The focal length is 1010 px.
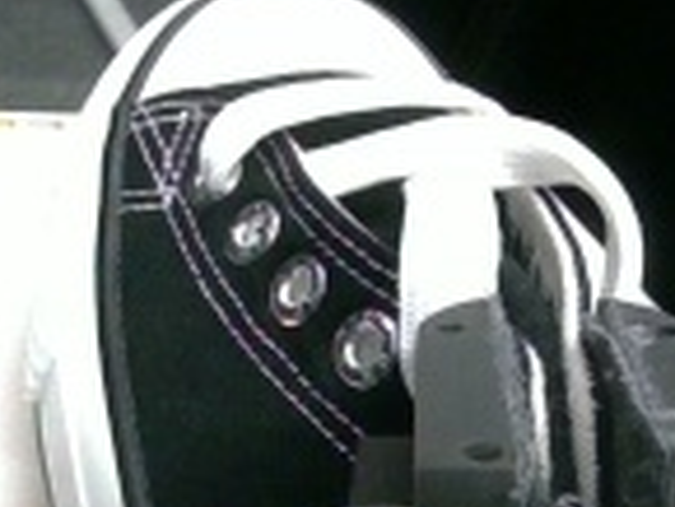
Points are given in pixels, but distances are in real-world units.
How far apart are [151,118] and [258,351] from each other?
0.05 meters

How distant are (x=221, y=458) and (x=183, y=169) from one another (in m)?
0.05

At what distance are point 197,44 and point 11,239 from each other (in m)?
0.06

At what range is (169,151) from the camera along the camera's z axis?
15.8 centimetres

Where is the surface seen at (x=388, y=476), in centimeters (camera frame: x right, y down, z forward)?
(0.5, 2.0, 8.7)

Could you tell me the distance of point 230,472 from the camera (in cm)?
12.2

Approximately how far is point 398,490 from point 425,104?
0.331ft

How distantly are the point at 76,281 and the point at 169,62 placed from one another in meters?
0.05

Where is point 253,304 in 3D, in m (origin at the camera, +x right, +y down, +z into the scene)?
(-0.011, 0.007, 0.140)

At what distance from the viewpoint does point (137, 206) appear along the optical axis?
149 millimetres

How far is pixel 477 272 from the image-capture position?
129 mm

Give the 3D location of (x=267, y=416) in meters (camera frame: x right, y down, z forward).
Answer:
(-0.008, 0.021, 0.129)

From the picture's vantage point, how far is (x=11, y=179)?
0.748 feet

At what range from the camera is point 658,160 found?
1391mm

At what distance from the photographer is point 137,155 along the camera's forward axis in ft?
0.51

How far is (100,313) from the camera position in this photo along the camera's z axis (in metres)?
0.13

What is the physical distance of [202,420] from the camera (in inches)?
4.94
